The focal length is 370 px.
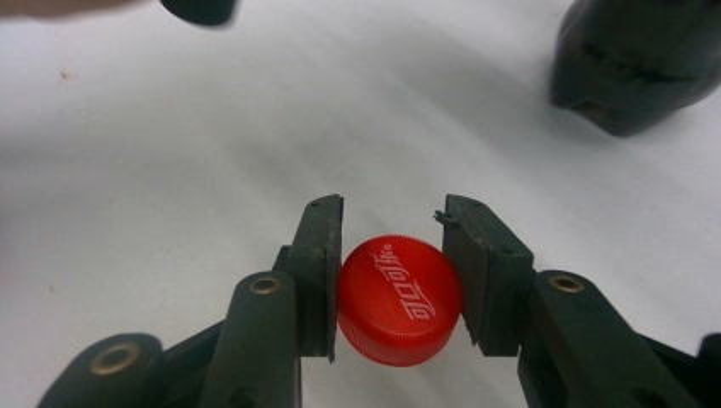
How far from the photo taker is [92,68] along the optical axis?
0.203 m

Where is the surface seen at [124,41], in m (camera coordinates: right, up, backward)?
(-0.135, 0.093, -0.211)

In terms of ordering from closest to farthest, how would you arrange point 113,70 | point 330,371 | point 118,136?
1. point 330,371
2. point 118,136
3. point 113,70

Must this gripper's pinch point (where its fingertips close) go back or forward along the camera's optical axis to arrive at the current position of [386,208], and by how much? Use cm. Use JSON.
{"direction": "forward", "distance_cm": 3.5}

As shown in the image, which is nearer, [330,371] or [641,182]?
[330,371]

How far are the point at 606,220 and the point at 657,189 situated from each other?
25mm

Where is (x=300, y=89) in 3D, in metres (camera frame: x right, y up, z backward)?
(-0.029, 0.056, -0.182)

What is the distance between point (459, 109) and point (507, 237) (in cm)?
10.2

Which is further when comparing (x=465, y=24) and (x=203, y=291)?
(x=465, y=24)

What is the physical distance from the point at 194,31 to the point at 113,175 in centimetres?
9.7

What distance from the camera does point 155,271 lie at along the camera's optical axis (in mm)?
144

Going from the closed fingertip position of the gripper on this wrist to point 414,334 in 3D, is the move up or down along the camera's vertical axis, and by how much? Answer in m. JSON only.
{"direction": "down", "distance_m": 0.021}

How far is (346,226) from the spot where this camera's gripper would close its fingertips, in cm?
3.6

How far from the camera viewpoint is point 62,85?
19.9 centimetres

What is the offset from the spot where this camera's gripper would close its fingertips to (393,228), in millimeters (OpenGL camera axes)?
(4, -3, -31)

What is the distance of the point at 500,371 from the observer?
0.383 feet

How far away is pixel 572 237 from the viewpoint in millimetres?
135

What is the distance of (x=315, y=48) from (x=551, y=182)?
133 millimetres

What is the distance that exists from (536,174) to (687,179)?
55 millimetres

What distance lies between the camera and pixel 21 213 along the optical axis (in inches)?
6.40

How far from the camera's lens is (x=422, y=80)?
0.579ft

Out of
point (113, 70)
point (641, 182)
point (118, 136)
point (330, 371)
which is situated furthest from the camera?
point (113, 70)

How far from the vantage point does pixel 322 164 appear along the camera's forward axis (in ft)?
0.525

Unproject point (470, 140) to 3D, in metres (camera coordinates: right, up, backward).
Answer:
(0.047, 0.027, -0.158)

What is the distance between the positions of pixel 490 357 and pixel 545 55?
142 mm

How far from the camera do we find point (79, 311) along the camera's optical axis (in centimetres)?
13.9
